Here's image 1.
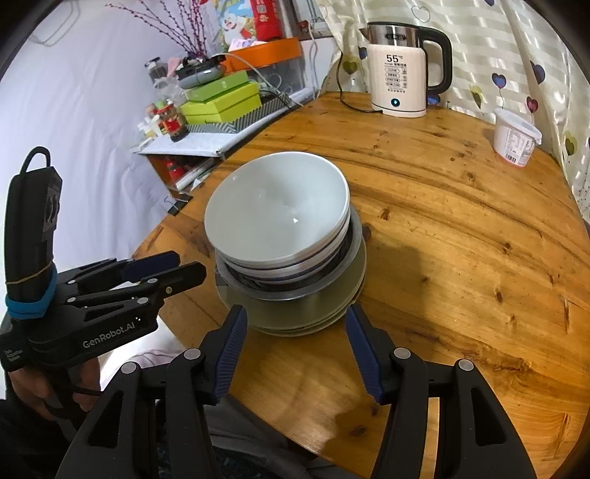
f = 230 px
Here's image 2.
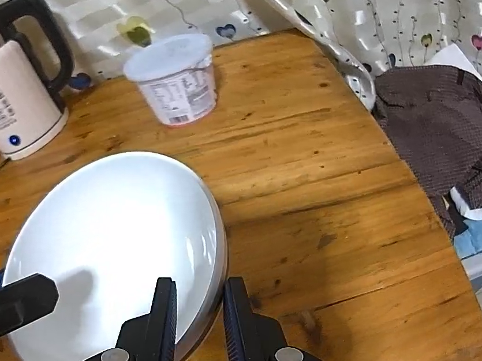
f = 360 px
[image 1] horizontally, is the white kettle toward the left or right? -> right
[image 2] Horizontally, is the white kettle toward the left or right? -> left
